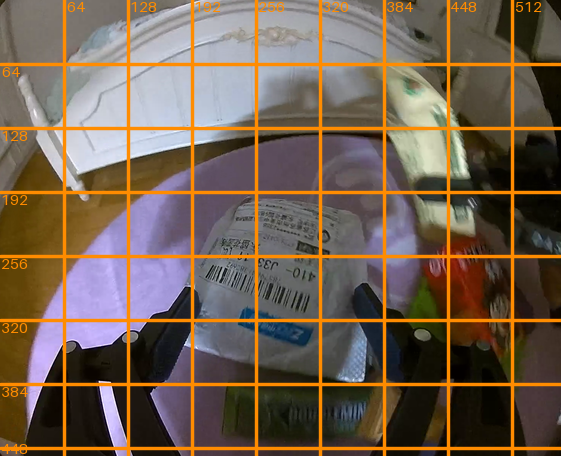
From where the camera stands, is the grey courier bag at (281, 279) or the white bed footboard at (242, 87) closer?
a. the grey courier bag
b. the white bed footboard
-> a
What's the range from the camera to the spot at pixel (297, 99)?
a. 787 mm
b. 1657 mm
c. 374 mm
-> a
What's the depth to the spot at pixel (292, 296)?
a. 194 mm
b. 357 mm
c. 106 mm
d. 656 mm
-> c
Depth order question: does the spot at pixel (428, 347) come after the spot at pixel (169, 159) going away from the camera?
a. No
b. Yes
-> a
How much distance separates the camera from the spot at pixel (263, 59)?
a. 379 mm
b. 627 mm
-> b
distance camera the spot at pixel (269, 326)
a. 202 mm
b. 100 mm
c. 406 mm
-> b
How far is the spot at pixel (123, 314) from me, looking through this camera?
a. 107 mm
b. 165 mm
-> a
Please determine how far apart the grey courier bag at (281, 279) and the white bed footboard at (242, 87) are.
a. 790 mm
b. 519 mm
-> a
